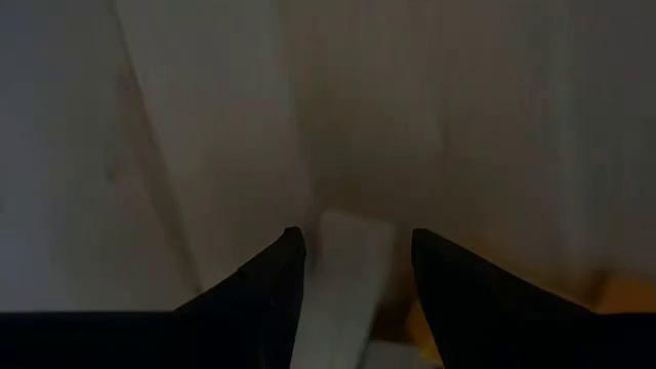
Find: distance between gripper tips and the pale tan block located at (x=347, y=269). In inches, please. Around 0.6 inches to the pale tan block located at (x=347, y=269).
